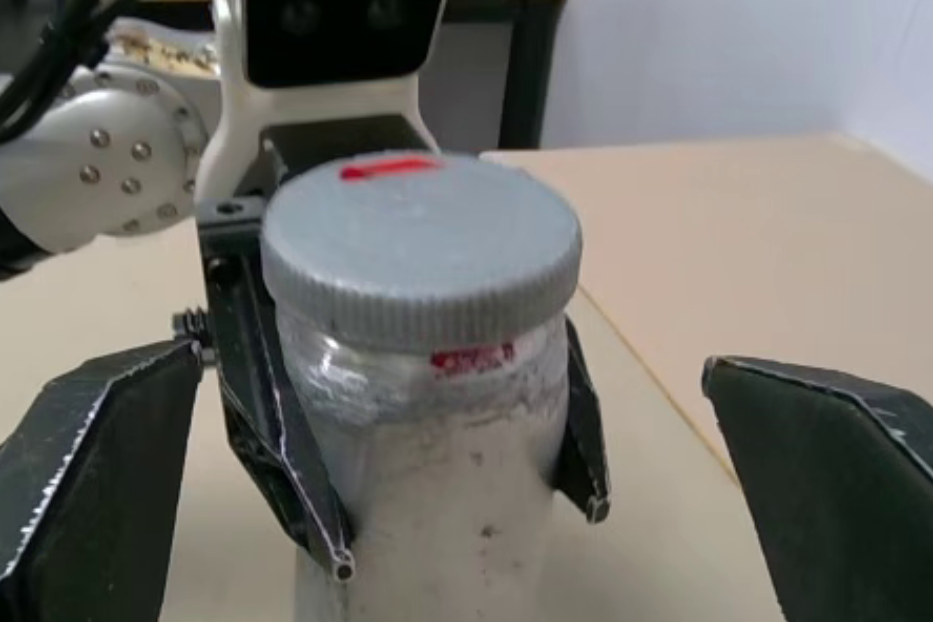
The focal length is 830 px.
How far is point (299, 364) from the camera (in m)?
0.118
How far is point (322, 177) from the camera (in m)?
0.135
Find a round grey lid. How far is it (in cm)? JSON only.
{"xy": [404, 251], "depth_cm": 11.2}
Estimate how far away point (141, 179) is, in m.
0.238
